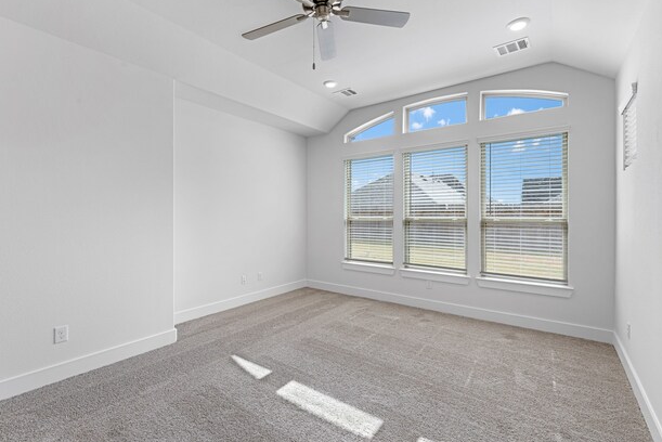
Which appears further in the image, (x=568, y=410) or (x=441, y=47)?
(x=441, y=47)

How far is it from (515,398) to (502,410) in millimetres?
216

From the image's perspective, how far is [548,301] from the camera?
3.60 metres

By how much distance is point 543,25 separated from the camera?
2.80m

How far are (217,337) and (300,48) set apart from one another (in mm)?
3139

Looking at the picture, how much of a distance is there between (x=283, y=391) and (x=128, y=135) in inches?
105

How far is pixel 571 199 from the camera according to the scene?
11.4 ft

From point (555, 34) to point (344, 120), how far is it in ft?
9.85

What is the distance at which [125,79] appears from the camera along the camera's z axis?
296 centimetres

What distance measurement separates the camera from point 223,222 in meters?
4.41

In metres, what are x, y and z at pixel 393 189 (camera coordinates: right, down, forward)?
(0.96, -0.49, 4.88)

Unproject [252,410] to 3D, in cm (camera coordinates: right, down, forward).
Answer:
(-53, 127, 216)

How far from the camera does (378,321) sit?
3.96 m

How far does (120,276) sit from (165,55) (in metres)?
2.14

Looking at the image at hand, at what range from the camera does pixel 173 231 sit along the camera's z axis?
3.67 meters

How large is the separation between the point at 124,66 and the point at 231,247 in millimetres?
2448

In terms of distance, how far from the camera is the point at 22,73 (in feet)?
7.87

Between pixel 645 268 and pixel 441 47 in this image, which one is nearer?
pixel 645 268

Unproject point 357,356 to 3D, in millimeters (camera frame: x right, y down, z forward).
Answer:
(240, 1260, 2984)

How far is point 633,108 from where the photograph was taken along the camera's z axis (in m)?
2.54

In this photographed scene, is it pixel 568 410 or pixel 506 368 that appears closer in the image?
pixel 568 410

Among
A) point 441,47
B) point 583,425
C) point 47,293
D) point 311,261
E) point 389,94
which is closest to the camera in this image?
point 583,425

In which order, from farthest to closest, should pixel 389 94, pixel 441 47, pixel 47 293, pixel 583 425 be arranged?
pixel 389 94 → pixel 441 47 → pixel 47 293 → pixel 583 425
